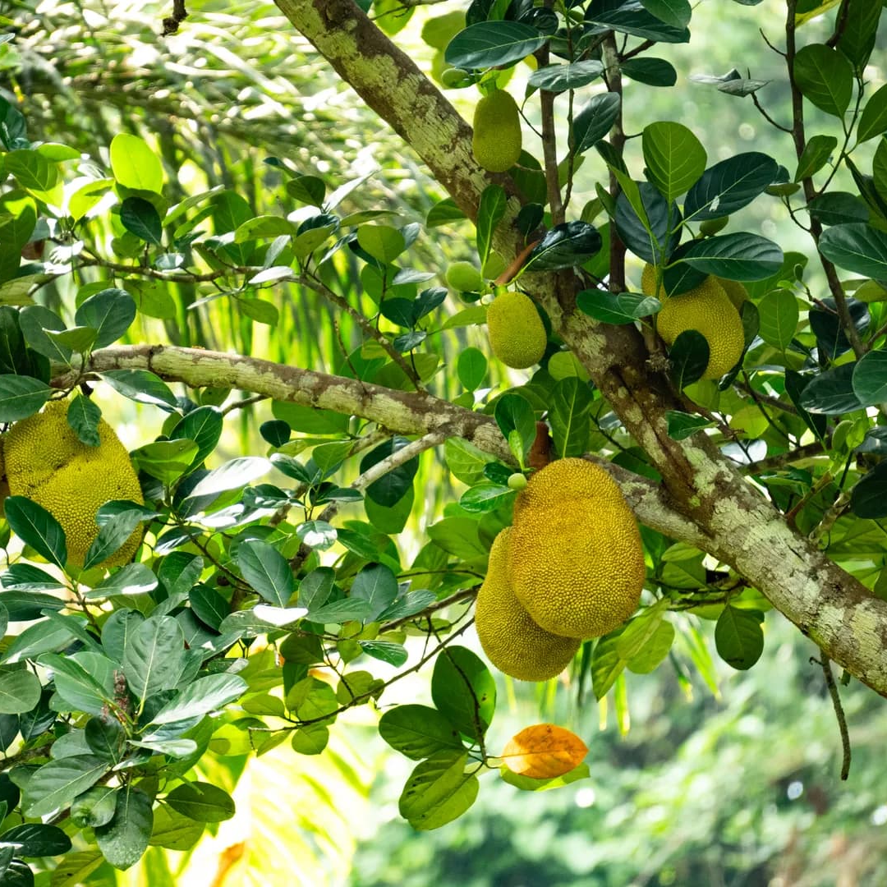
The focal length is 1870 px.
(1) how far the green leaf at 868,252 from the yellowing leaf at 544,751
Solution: 0.91 meters
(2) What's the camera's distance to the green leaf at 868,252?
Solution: 2.46 meters
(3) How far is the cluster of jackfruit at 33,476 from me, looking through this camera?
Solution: 2.75 meters
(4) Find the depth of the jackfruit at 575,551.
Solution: 2.59 meters
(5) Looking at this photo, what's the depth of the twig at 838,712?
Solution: 2.86 meters
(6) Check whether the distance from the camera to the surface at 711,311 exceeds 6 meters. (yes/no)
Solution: No
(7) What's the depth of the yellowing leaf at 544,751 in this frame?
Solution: 2.85 meters
